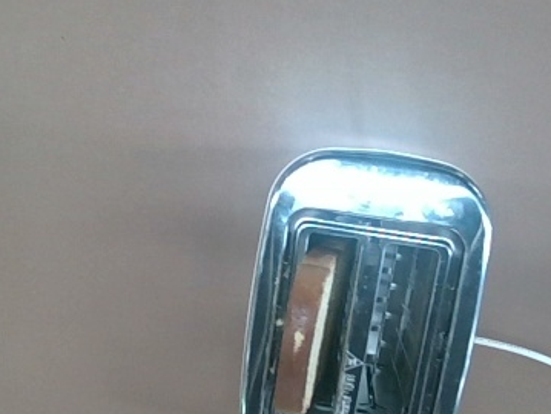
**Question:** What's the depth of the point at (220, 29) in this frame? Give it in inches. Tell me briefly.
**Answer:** Somewhere near 22.7 in.

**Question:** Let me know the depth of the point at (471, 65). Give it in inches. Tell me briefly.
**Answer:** 21.9 in.

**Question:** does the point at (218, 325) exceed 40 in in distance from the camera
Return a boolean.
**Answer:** False

